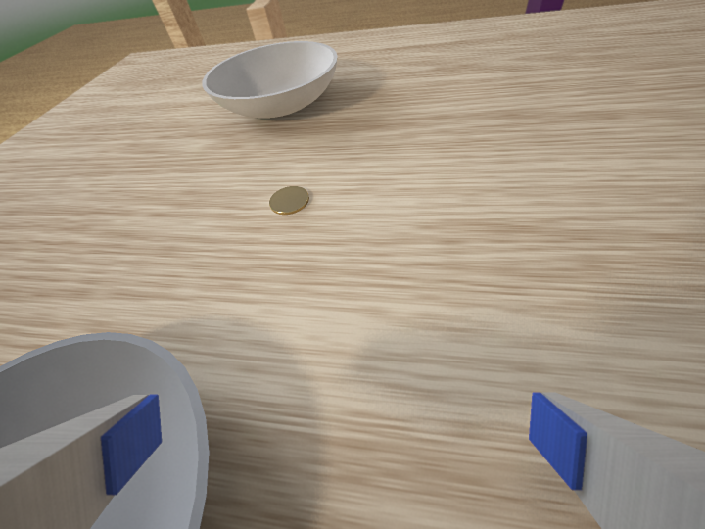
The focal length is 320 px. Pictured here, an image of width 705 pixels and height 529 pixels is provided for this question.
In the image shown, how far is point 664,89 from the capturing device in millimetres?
213

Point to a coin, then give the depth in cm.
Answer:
(289, 200), 18.4 cm

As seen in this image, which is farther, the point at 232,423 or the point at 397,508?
the point at 232,423

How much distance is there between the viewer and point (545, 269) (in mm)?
137

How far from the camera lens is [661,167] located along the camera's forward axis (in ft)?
0.55

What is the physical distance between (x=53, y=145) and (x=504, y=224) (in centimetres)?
36.3

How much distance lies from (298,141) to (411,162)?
0.283 feet

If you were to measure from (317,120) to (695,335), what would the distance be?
0.24 metres

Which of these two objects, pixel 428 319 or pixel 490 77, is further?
pixel 490 77

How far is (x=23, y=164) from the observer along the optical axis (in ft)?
0.84

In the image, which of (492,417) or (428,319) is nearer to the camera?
(492,417)

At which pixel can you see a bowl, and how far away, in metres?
(271, 77), 0.287 metres

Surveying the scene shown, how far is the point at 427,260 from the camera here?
148mm

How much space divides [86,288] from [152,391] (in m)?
0.09

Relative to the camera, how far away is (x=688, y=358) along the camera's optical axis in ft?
0.36

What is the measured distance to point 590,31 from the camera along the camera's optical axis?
28.5 cm

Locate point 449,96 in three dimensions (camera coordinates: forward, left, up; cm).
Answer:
(24.2, -7.5, 12.9)

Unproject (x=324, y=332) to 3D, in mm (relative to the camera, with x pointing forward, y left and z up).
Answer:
(131, 12, -28)

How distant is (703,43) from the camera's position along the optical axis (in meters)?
0.25
